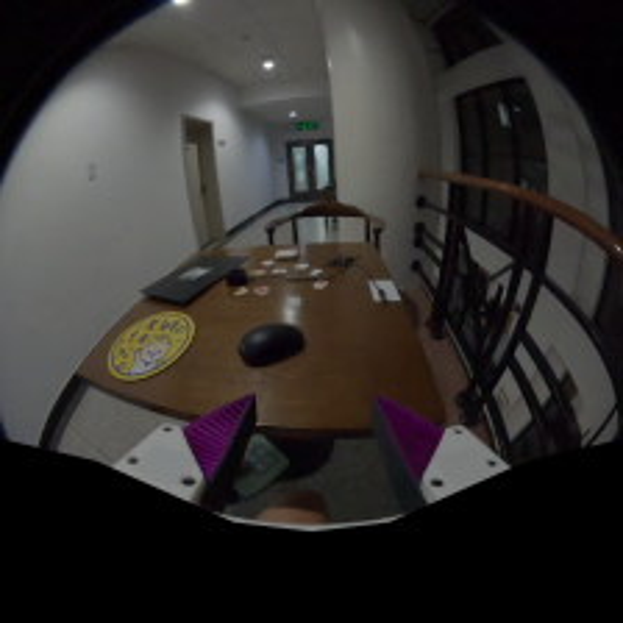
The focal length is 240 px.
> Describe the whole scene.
A brown table stands in a white-walled corridor, holding a black mouse, a round yellow item with a cartoon print, a dark flat object and several small pale pieces. A chair is at the far end of the table, with a railing to the right and a double door under a green sign in the background. Two gripper fingers with purple pads reach in from the bottom.
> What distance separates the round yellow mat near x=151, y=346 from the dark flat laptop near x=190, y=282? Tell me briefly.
0.27 m or so.
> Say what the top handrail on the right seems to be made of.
It seems to be made of wood.
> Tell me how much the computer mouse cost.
I can't tell what the mouse cost from a photo.
